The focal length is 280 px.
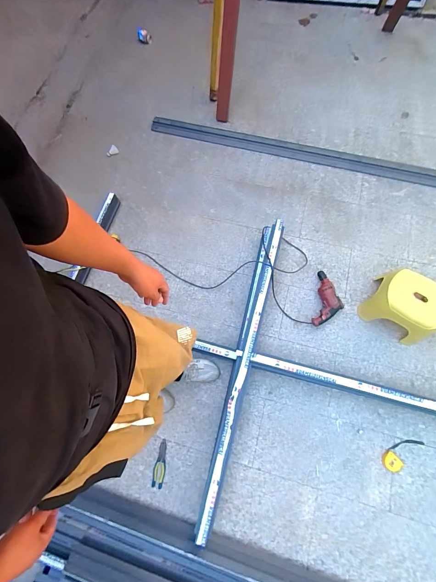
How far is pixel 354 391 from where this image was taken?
1207 millimetres

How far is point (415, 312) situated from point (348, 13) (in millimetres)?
2261

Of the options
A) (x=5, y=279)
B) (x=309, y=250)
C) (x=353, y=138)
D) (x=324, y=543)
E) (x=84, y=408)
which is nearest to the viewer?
(x=5, y=279)

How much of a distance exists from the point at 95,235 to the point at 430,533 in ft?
5.648

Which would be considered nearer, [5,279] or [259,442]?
[5,279]

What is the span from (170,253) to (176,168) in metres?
0.581

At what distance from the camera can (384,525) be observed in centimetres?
118.0

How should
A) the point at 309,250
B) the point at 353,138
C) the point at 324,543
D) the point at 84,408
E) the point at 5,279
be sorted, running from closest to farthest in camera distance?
the point at 5,279
the point at 84,408
the point at 324,543
the point at 309,250
the point at 353,138

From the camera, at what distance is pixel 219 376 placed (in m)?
1.353

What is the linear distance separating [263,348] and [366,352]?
0.511m

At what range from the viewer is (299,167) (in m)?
1.657

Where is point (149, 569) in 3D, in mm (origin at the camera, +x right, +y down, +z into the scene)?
(-271, 1106, 1126)

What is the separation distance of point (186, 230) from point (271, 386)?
0.995 m

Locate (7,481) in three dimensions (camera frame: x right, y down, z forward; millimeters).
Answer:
(-186, 168, 251)

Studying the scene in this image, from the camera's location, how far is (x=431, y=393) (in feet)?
4.263

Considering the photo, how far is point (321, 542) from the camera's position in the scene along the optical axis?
46.15 inches

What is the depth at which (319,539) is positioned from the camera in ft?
3.856

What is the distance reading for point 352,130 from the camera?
1.700 meters

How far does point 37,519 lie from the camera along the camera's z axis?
1.720 feet

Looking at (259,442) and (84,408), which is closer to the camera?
(84,408)

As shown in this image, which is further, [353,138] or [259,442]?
[353,138]

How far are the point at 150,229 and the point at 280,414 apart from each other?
3.999ft

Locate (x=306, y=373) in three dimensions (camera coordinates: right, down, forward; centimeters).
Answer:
(38.2, 35.2, 119.3)
